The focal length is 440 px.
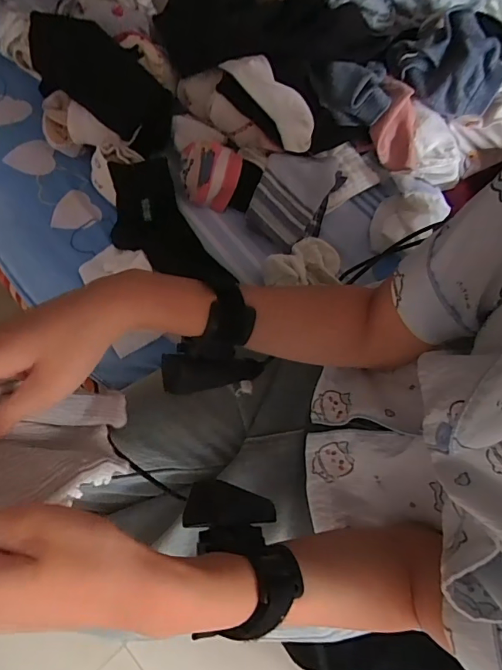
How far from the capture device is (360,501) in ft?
1.32

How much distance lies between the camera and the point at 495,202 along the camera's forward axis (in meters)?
0.26

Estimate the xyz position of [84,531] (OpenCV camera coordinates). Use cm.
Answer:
(-8.4, 9.9, 22.2)

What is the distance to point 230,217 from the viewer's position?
1.876 ft

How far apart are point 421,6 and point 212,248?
0.45 m

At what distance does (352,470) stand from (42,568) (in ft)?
0.88

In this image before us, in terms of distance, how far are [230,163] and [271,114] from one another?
0.07 m

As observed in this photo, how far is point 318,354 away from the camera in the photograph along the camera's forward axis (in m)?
0.37

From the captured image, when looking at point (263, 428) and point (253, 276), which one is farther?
point (253, 276)

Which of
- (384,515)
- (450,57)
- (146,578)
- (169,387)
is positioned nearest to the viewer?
(146,578)

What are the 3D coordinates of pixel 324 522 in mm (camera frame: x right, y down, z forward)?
(66, 169, 399)

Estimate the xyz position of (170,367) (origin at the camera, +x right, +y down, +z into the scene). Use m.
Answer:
(-0.061, 0.025, 0.338)

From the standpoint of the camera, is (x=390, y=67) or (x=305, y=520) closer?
(x=305, y=520)

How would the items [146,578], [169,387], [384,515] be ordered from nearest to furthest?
1. [146,578]
2. [169,387]
3. [384,515]

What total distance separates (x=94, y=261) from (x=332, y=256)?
29.3 cm

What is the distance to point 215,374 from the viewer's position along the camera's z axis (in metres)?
0.35

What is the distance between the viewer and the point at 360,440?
38.0cm

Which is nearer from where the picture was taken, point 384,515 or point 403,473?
point 403,473

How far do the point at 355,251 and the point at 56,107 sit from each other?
0.42 m

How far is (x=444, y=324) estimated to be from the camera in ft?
1.06

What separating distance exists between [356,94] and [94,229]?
36.3 centimetres

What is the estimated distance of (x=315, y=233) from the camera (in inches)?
22.44

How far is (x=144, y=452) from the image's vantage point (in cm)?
44.7
